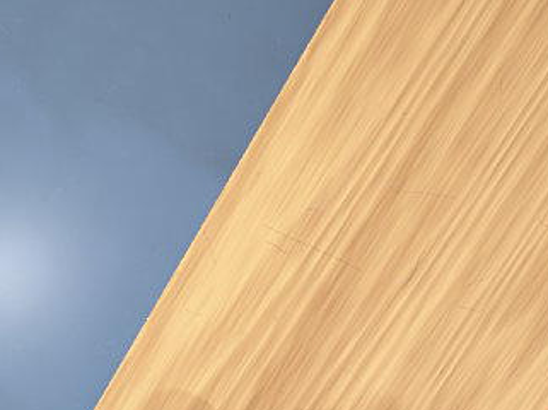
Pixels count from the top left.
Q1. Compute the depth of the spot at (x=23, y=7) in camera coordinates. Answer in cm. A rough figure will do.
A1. 106

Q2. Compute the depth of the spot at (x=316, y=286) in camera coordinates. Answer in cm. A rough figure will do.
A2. 29

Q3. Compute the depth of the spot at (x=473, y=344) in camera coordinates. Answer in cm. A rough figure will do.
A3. 30

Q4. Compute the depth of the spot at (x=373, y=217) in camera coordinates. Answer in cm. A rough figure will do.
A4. 29

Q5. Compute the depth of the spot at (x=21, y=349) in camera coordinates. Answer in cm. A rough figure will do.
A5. 112

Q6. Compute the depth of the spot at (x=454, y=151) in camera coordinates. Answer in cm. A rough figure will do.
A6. 29

